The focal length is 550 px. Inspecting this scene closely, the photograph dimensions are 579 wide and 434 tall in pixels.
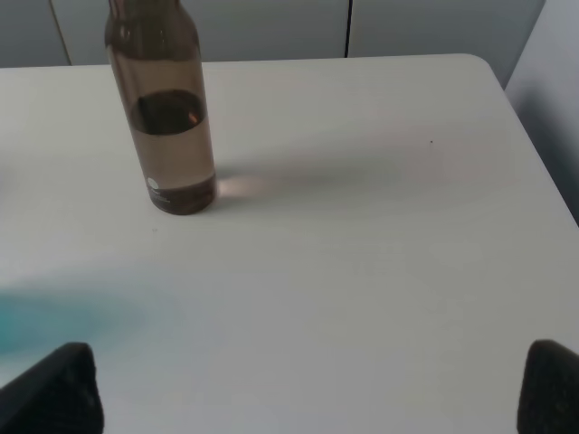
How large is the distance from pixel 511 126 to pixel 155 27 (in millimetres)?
394

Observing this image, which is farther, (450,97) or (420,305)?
(450,97)

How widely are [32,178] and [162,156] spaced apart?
16.6 cm

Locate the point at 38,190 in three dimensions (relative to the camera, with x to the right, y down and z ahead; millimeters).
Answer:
(-227, -25, 498)

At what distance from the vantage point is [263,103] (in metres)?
0.591

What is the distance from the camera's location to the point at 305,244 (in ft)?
1.537

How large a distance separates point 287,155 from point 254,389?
0.784 feet

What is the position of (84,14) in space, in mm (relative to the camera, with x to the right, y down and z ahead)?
(-272, -268, 731)

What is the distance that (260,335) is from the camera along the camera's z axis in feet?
1.351

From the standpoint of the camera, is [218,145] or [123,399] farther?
[218,145]

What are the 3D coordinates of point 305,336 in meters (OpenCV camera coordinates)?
(0.010, 0.089, 0.412)

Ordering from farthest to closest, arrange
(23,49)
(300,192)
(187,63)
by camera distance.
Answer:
(23,49)
(300,192)
(187,63)

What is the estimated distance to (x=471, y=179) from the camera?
1.724 ft

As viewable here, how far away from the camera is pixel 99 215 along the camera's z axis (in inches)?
18.95

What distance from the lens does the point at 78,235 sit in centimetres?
46.6

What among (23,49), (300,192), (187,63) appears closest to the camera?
(187,63)

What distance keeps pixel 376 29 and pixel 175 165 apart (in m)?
0.427

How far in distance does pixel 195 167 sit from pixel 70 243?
126 mm

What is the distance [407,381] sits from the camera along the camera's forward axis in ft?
1.289

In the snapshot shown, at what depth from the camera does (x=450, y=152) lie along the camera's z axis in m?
0.550

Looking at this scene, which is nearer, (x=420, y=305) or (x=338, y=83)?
(x=420, y=305)

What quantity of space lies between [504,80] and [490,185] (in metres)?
0.354

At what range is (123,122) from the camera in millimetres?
560
